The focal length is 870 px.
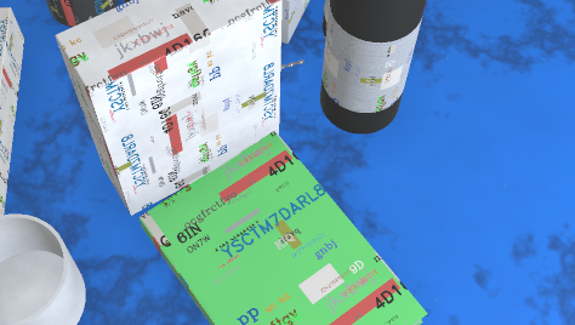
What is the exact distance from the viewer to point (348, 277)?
2.367 feet

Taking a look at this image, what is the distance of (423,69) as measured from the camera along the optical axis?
33.22 inches

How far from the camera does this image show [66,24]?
33.47 inches

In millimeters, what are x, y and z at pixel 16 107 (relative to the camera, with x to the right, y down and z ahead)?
(-255, -52, 814)

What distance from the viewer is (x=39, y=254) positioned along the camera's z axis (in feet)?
2.450

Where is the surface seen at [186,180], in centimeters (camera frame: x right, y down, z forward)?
(-9.0, 1.5, 77.1)

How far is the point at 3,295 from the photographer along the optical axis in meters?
0.730

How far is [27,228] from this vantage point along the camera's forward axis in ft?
2.310

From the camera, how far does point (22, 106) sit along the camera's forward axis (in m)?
0.816

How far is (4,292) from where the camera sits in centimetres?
73.1

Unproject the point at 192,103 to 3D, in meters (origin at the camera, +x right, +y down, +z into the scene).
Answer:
(-0.074, -0.046, 0.670)

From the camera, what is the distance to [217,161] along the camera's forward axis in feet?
2.550
